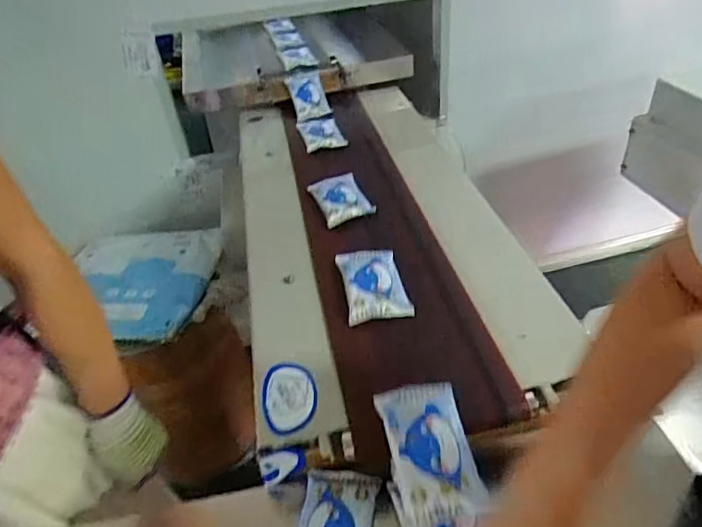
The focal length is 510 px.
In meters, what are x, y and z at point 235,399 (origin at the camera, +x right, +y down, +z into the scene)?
(-0.304, 0.358, 1.353)

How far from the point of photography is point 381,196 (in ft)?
3.19

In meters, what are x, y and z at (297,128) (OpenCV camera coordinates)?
(-0.128, -0.327, 1.242)

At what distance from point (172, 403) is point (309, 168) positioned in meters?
0.68

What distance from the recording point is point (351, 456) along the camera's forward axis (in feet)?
1.84

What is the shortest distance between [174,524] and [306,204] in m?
0.64

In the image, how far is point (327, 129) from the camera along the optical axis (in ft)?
3.78

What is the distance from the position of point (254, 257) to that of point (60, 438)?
0.38 m

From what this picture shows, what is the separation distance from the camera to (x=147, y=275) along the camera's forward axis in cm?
119.4

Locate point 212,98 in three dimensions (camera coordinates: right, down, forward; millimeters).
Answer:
(-352, -421, 1307)

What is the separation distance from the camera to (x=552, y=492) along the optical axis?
0.37 meters

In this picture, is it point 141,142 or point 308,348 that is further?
point 141,142

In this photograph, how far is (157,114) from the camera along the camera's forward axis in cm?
132.4

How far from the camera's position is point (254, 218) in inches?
34.44

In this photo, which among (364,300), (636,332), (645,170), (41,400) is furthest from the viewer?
(645,170)

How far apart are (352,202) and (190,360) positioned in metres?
0.63

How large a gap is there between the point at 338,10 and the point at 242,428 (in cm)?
113.2

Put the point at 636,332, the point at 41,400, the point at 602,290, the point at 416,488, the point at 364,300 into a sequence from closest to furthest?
the point at 636,332 < the point at 416,488 < the point at 41,400 < the point at 364,300 < the point at 602,290

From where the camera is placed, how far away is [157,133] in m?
1.37

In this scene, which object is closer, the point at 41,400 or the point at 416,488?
the point at 416,488

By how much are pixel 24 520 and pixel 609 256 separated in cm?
209.3

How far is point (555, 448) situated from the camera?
0.38 m

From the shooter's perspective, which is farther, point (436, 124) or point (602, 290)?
point (602, 290)
